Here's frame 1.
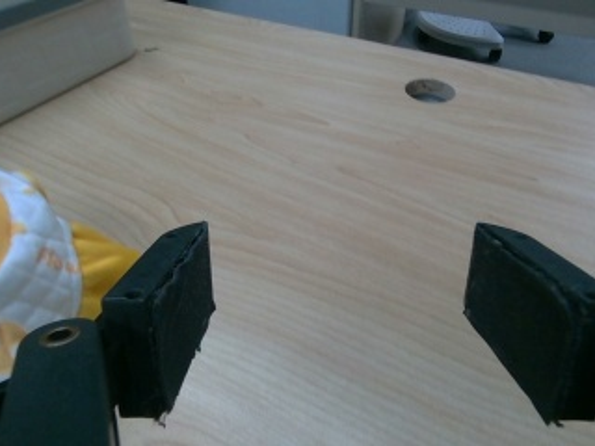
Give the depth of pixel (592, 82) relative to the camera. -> 150.6 cm
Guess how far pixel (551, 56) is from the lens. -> 167.0 cm
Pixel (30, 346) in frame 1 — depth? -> 6.1 cm
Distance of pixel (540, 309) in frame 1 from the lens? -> 7.1 cm
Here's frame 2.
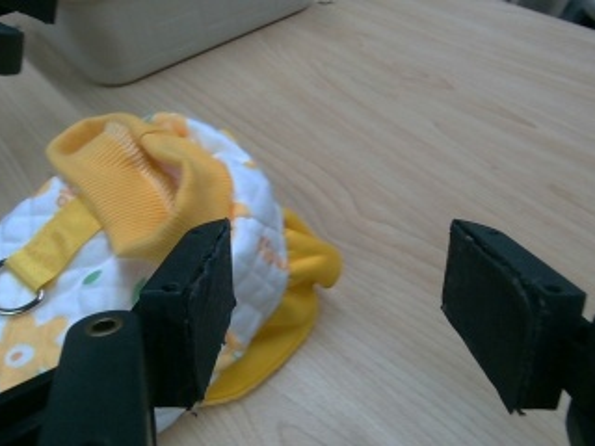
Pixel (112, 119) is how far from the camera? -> 17.5 cm
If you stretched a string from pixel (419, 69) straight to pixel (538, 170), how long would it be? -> 14.0 cm
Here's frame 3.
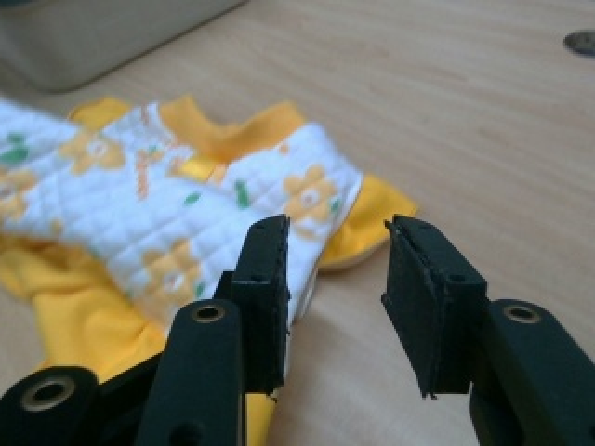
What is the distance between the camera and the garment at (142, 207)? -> 17.7 cm
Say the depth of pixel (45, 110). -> 34.0 cm
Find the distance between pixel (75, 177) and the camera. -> 18.9 cm
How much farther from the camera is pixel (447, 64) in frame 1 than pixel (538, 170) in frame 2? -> 17.2 cm
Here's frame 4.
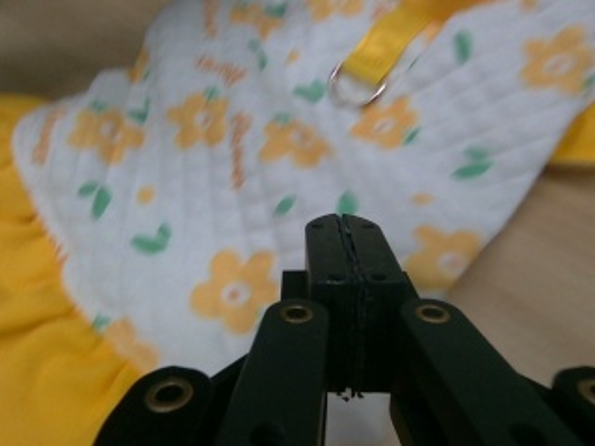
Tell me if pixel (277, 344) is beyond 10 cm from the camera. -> nope
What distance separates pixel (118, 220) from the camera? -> 16.1 cm
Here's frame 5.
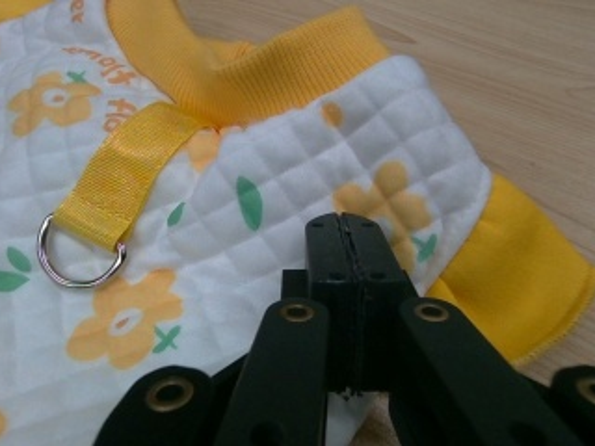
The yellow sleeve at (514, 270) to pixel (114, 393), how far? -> 9.8 cm
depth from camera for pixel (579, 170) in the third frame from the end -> 23.8 cm
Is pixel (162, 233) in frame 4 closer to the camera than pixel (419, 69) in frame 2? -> yep
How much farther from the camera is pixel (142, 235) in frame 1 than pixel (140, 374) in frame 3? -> 21.1 cm
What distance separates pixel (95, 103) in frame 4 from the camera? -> 20.0 cm
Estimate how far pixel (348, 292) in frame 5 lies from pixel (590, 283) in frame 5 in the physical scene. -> 7.2 cm
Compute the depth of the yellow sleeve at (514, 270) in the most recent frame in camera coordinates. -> 10.1 cm
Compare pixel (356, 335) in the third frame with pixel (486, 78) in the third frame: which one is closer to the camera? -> pixel (356, 335) in the third frame
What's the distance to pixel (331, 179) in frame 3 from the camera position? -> 19.6 cm
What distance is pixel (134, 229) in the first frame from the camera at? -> 27.9 cm
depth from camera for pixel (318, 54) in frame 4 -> 19.5 cm
